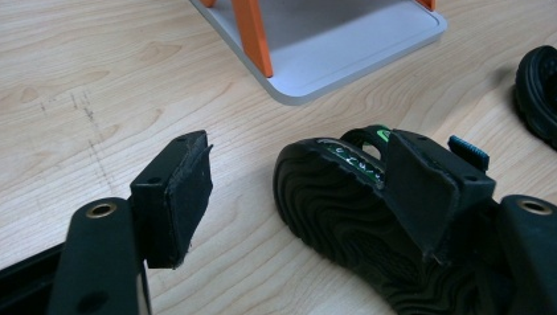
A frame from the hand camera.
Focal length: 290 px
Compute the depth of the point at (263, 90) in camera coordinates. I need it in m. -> 0.256 meters
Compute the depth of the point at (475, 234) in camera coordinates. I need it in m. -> 0.074 meters
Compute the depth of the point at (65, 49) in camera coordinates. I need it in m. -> 0.248 meters
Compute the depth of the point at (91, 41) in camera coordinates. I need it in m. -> 0.257 meters
